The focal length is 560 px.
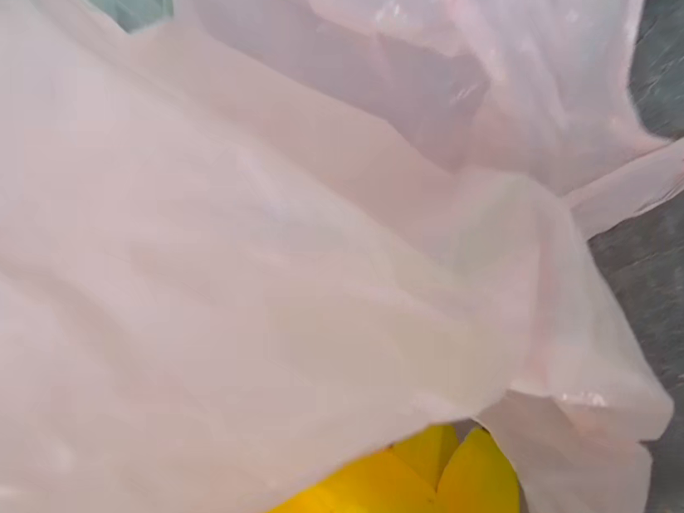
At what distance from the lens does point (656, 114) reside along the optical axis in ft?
0.910

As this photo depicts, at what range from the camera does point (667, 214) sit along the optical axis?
0.253 m

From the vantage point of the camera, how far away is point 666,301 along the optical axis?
0.237 m

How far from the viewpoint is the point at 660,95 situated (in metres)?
0.281

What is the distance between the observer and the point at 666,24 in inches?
11.63
